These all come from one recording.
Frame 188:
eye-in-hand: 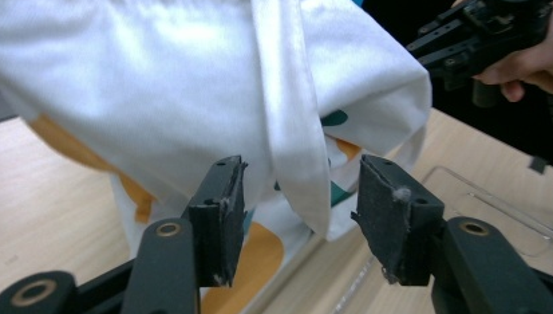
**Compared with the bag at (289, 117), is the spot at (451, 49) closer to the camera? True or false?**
False.

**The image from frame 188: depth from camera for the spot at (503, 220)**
That's 0.370 meters.

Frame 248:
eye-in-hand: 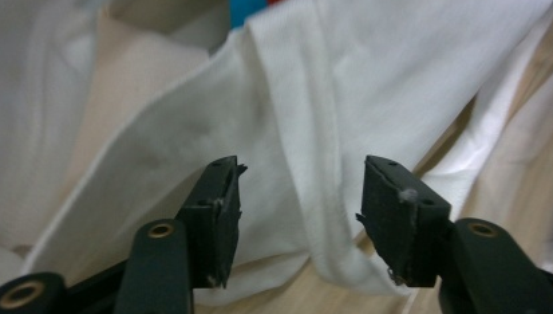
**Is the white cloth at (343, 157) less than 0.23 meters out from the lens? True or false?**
True.

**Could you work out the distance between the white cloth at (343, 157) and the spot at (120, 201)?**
About 0.071 meters apart.

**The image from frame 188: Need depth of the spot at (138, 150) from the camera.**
About 0.157 meters.

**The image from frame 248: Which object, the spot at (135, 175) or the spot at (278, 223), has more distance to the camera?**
The spot at (278, 223), by depth.

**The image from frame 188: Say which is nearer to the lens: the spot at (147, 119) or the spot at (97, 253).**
The spot at (147, 119), by the look of it.

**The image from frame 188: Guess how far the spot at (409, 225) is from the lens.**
0.072 meters, roughly.

